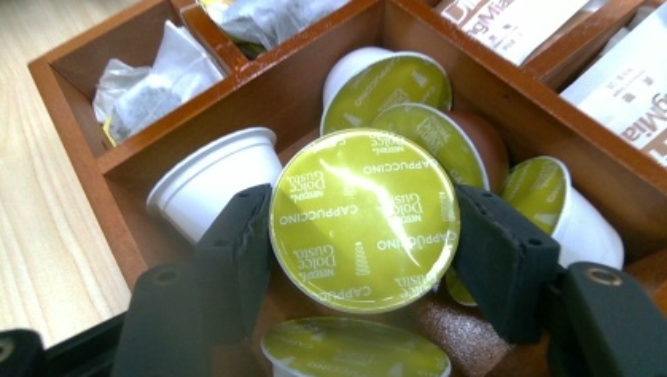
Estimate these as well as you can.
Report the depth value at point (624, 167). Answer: 3.7 inches
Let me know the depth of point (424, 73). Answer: 4.9 inches
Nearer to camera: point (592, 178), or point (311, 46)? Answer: point (592, 178)
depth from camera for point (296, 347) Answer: 3.7 inches
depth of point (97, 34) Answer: 5.5 inches
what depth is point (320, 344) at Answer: 3.5 inches
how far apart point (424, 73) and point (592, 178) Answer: 2.5 inches
